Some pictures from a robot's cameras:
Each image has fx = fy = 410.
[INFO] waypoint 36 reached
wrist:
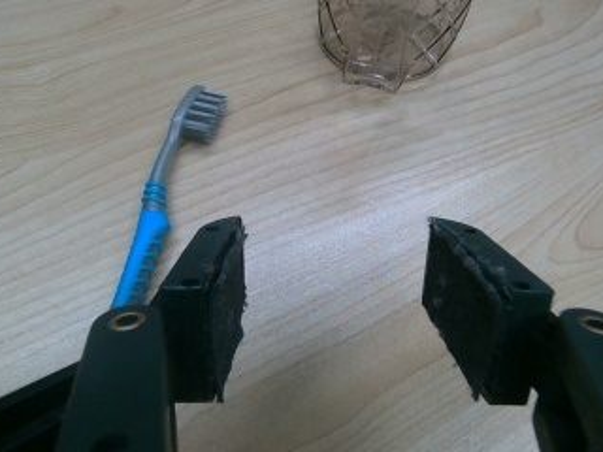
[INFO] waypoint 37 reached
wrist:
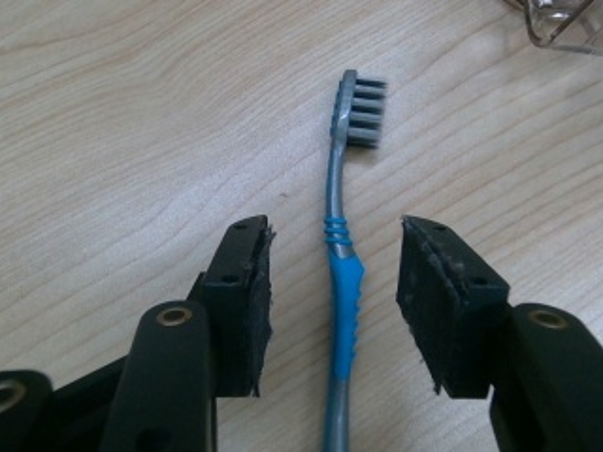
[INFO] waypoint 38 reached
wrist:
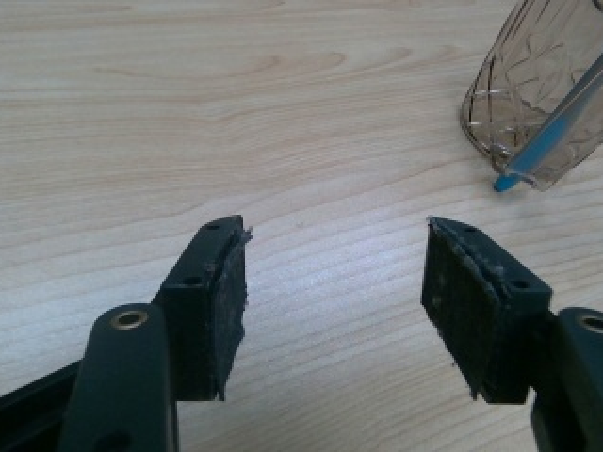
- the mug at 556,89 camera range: 6.8 inches
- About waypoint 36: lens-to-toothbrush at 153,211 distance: 5.7 inches
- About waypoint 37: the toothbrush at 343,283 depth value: 5.1 inches
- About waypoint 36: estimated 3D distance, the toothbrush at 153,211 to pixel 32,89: 4.0 inches
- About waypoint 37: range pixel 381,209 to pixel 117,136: 4.1 inches
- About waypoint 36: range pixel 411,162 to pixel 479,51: 3.7 inches
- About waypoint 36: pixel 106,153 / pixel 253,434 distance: 4.9 inches
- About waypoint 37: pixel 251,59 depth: 6.3 inches
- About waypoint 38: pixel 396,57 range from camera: 10.3 inches
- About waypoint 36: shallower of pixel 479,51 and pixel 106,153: Pixel 106,153
